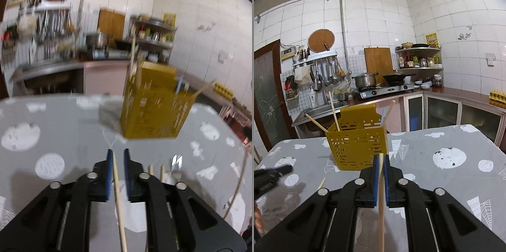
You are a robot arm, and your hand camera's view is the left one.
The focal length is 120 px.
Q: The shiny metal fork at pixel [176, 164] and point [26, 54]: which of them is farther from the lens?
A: Point [26, 54] sits farther back.
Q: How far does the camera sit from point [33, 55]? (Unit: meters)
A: The depth is 0.797 meters.
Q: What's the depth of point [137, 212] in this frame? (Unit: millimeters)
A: Its depth is about 157 millimeters.
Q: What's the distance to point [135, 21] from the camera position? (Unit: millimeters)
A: Its depth is about 1303 millimeters.
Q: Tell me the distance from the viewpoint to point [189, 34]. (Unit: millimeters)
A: It's roughly 1228 millimeters from the lens.
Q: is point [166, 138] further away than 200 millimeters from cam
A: yes
